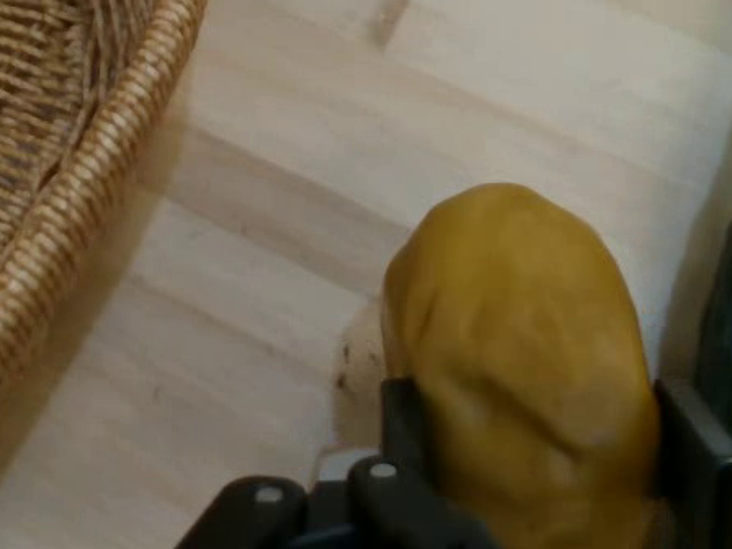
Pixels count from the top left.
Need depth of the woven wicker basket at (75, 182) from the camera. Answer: Approximately 8 in.
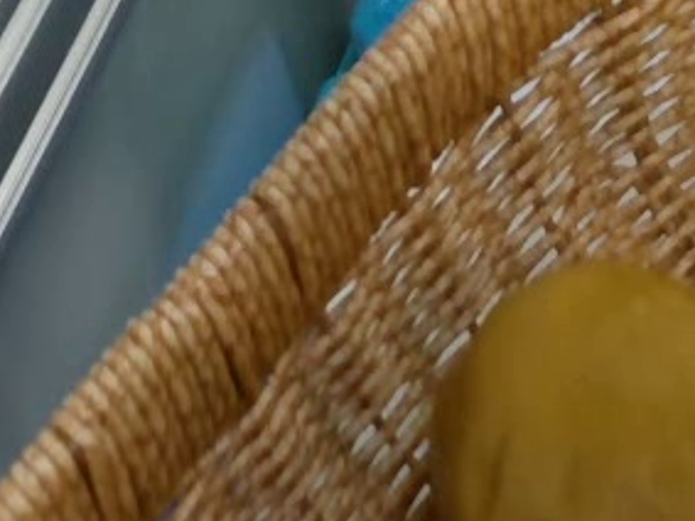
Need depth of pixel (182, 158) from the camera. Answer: Approximately 26 in.
